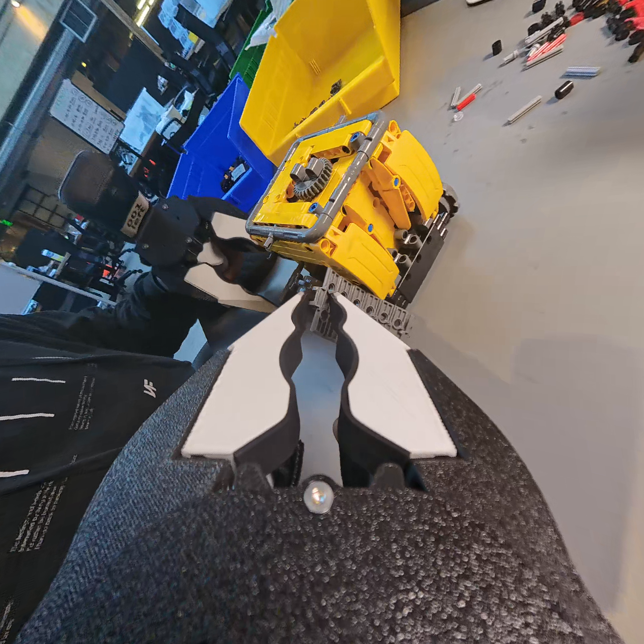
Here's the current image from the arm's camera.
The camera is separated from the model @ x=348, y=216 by 0.165 metres.
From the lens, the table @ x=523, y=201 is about 0.194 metres away.
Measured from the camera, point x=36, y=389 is 0.241 metres away.
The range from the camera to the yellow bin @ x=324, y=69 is 0.528 metres.
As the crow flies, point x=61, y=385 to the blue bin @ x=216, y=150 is 0.621 metres.
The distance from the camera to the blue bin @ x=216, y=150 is 0.653 metres.
